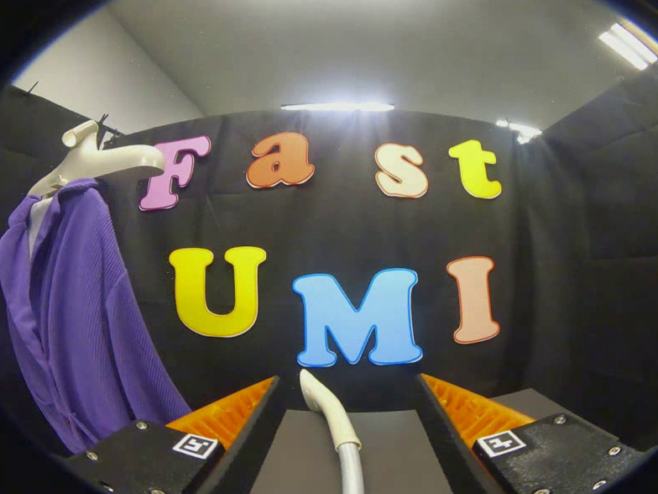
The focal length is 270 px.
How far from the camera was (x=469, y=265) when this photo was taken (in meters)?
0.721

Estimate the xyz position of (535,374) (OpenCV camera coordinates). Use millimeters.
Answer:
(586, 410, 537)

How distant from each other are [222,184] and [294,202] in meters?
0.275

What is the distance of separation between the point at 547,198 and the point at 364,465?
34.79 inches

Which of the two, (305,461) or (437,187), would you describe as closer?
(305,461)

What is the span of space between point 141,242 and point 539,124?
12.037ft

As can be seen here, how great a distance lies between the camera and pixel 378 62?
182.4 cm

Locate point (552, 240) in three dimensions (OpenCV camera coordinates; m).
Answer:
(0.638, -0.033, 0.600)

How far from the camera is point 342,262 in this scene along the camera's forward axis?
77.8 cm

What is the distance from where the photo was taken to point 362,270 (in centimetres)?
76.5

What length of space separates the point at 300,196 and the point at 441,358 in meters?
0.701

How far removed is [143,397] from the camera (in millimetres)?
213

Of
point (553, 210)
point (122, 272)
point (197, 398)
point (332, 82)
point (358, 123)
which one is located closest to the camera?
point (122, 272)

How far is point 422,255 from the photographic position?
0.754m

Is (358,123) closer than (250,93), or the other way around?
(358,123)

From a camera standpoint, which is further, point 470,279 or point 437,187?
point 437,187

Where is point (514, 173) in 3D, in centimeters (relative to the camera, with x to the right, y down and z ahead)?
(62.3, -30.1, 75.2)

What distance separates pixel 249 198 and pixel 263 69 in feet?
6.636

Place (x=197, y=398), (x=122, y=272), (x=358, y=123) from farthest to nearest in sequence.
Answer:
(x=358, y=123) → (x=197, y=398) → (x=122, y=272)

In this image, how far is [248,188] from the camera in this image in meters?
0.875

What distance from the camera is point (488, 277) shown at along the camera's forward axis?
70.5 cm

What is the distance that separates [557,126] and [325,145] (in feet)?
2.636

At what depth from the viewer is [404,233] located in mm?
777
